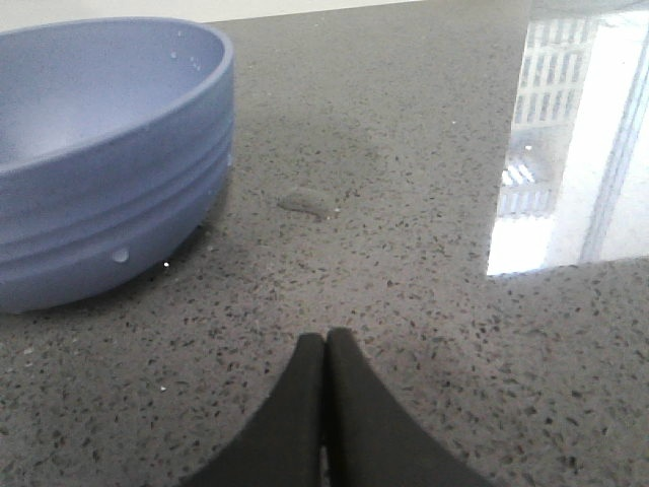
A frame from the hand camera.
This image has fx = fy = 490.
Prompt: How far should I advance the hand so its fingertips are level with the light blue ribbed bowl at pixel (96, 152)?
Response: Around 0.026 metres.

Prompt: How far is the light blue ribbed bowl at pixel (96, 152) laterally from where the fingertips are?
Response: Left: 0.058 metres.

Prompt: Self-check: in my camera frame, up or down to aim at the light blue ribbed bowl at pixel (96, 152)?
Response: Up.

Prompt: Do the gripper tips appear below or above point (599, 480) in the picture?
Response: Above.

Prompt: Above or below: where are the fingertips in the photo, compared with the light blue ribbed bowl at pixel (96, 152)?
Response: Below.

